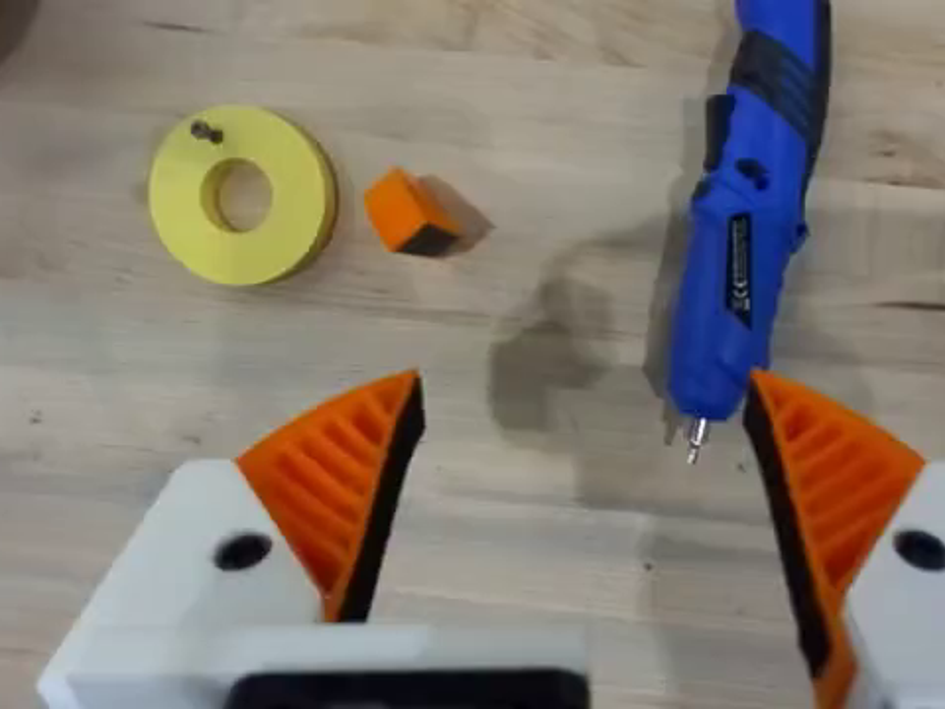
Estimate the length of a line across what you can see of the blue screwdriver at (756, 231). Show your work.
Actual size ≈ 5.4 cm
Edge pixels: (687, 219), (802, 240)
Size in pixels = √((802 − 687)² + (240 − 219)²) = 117 px
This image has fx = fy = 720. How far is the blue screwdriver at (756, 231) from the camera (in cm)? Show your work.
Depth = focal length × actual size ÷ size in pixels = 720 × 5.4 ÷ 117 = 33.2 cm
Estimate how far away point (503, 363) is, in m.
0.379
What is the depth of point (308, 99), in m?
0.369
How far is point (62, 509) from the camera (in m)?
0.393
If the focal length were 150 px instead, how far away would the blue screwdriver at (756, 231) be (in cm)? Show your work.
Depth = focal length × actual size ÷ size in pixels = 150 × 5.4 ÷ 117 = 6.9 cm
